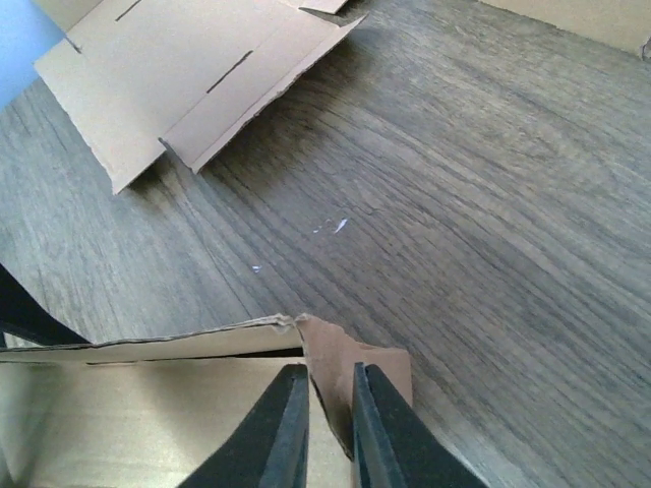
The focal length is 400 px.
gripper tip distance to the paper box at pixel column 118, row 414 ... 9.6cm.
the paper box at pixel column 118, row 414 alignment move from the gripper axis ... Left by 7.8cm, then down by 4.7cm.
